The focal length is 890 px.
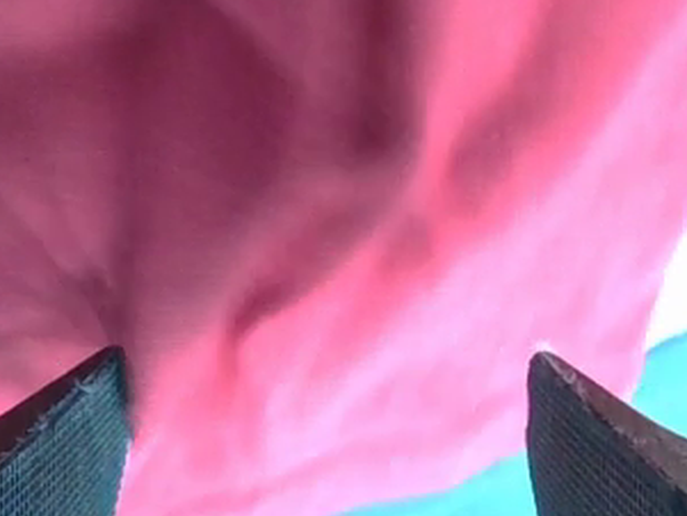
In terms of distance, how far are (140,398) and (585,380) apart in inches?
3.36

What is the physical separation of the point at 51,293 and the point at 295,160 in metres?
0.04

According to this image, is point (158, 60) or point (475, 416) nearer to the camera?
point (158, 60)

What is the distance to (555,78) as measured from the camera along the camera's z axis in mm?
151

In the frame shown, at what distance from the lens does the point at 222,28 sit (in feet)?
0.39

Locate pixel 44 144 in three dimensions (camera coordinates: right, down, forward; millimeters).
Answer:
(-41, -16, 122)

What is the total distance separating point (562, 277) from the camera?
0.677ft

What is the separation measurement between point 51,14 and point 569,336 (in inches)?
6.44

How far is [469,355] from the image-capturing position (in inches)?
8.51

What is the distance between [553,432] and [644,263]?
0.11 metres

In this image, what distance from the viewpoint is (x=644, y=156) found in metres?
0.18

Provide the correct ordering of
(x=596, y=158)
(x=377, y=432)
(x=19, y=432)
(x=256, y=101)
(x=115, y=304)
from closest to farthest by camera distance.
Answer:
(x=19, y=432) → (x=256, y=101) → (x=115, y=304) → (x=596, y=158) → (x=377, y=432)

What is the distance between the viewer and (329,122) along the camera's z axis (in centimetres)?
13.5

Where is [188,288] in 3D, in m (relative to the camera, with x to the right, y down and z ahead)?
(-0.026, 0.005, 0.149)

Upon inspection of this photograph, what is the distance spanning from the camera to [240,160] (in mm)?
135

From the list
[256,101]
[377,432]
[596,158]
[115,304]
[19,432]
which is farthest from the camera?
[377,432]

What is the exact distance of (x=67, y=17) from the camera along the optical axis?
0.11 meters

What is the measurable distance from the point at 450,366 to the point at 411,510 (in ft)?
0.31

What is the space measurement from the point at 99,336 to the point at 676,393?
0.716 ft

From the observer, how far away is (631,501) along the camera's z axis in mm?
91

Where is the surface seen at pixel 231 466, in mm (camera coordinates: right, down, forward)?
(-27, 50, 212)

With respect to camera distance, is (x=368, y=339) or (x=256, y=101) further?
(x=368, y=339)

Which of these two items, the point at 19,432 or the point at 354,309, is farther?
the point at 354,309
